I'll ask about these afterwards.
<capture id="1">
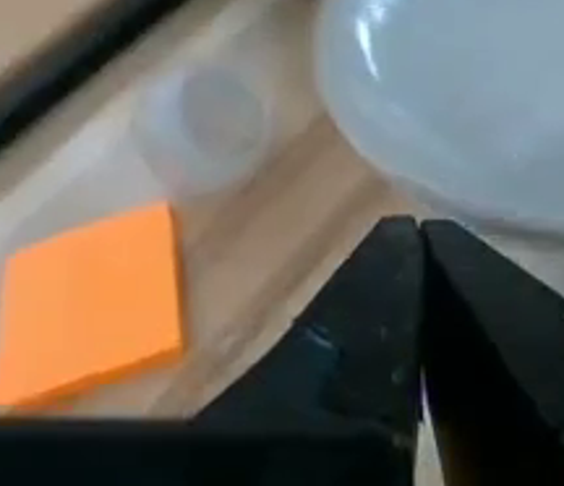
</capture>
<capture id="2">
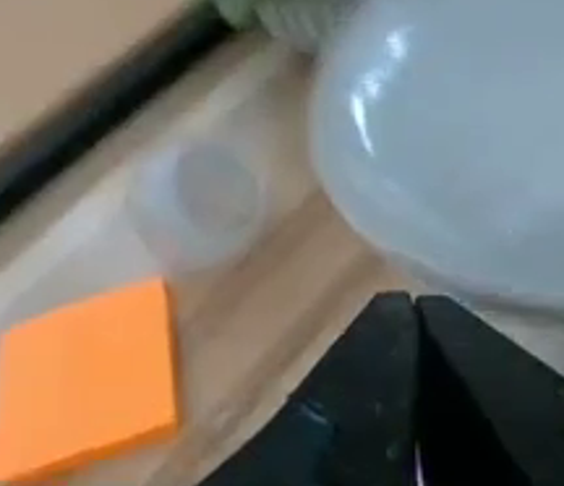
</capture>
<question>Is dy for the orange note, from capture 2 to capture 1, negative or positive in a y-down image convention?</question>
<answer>negative</answer>
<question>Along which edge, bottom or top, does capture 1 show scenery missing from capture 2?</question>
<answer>bottom</answer>
